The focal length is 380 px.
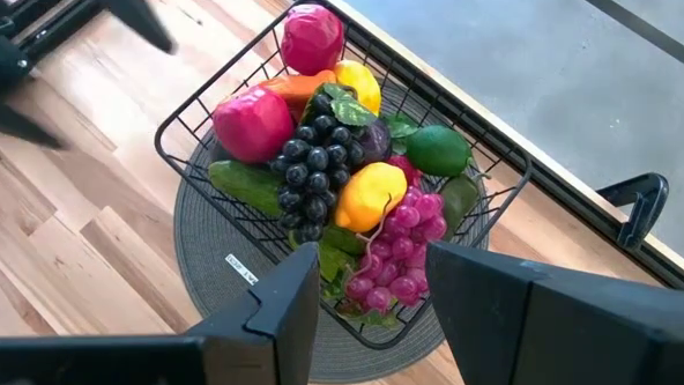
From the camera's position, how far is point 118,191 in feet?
1.47

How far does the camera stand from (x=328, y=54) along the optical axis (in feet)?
1.18

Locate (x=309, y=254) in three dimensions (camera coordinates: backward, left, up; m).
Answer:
(-0.094, 0.008, -0.016)

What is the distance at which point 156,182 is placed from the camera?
1.487 ft

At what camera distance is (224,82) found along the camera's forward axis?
1.603 ft

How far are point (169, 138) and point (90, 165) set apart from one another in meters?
0.10

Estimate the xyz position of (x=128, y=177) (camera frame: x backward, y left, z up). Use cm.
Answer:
(-45.4, 26.1, 1.8)

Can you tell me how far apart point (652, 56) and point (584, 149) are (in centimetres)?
54.0

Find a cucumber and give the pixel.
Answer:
[246, 183]

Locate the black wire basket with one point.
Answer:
(172, 134)

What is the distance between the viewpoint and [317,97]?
32.3cm

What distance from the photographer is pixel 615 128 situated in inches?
55.78

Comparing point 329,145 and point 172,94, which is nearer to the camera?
point 329,145

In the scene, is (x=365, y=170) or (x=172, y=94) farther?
(x=172, y=94)

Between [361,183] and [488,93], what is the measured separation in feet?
4.27

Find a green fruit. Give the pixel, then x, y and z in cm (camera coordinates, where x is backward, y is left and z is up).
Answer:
[439,152], at (-35.4, -9.2, 3.8)

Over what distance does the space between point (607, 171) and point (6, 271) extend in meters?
1.67

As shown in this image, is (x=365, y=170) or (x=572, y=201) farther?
(x=572, y=201)

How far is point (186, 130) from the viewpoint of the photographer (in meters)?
0.47

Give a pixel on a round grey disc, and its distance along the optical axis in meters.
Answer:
[209,278], 0.425 meters

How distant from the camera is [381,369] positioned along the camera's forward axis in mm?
406

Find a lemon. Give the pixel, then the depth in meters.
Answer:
[366,192], 0.309 meters
